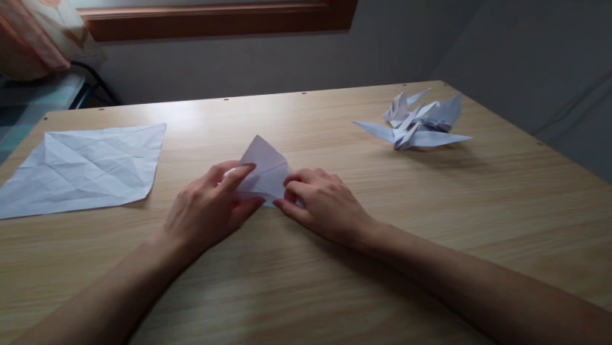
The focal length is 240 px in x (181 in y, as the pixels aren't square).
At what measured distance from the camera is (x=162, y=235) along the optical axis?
0.829 feet

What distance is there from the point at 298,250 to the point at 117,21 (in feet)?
3.359

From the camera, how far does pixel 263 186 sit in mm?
351

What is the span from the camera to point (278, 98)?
1.620 feet

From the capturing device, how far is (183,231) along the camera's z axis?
0.246 meters

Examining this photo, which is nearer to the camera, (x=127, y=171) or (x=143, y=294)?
(x=143, y=294)

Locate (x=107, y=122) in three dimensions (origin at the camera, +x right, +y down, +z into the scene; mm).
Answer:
(-377, -124, 393)

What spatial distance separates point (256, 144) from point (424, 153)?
290 millimetres

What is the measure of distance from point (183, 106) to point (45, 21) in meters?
0.621

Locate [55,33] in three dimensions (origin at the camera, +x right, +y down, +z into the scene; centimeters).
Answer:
(-75.0, -54.6, 54.3)

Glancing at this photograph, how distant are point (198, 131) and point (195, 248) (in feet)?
0.894

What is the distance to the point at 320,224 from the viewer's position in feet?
0.947

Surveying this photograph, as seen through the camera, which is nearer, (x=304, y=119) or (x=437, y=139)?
(x=437, y=139)

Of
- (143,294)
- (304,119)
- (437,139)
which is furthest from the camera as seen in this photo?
(304,119)

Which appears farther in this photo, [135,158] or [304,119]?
[304,119]

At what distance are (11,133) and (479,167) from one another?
980 mm

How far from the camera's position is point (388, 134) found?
41.8 cm

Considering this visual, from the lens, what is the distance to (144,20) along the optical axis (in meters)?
0.641

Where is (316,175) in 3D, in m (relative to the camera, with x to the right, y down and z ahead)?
(0.012, 0.003, 0.315)

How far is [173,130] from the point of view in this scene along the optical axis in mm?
410

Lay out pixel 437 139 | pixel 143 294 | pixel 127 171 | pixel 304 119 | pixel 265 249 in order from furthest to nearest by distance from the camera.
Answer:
pixel 304 119, pixel 437 139, pixel 127 171, pixel 265 249, pixel 143 294

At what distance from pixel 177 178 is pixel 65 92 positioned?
0.680 meters

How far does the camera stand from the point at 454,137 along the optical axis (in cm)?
41.4
